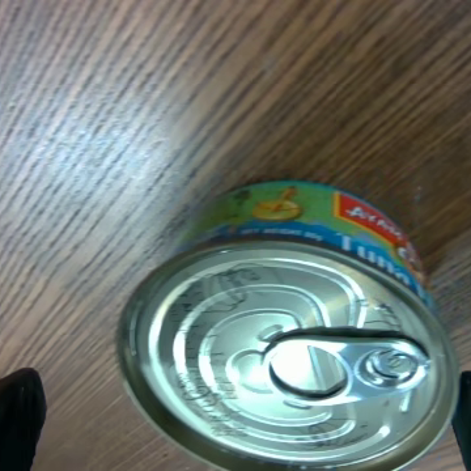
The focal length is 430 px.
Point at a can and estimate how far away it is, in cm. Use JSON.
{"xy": [288, 359], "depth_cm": 9.3}
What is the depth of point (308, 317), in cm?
8.8
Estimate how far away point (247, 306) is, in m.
0.090
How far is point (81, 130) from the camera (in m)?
0.112
